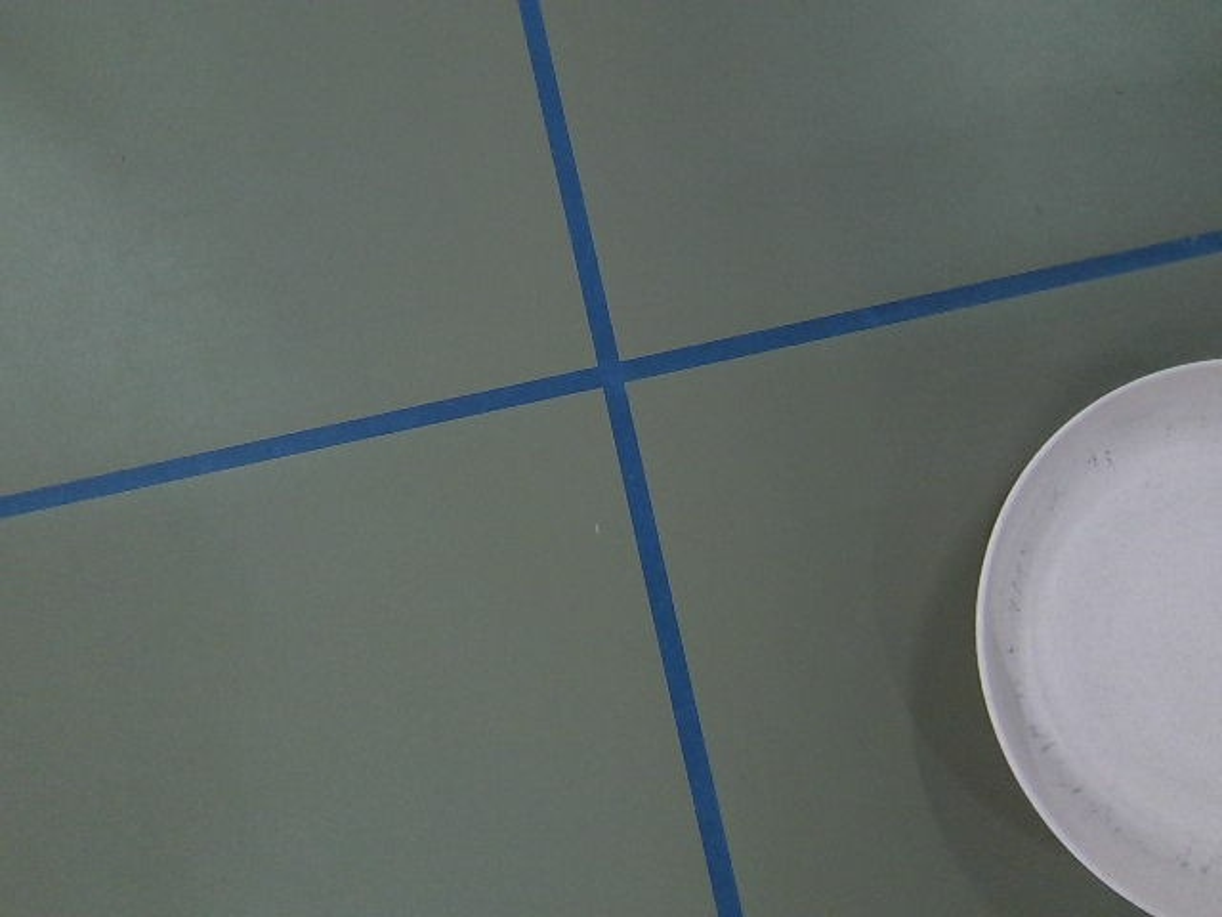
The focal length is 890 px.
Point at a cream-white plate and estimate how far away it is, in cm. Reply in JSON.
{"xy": [1100, 581], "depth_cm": 36.7}
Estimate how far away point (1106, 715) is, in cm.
35.5
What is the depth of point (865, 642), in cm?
37.4
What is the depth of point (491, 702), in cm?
37.7
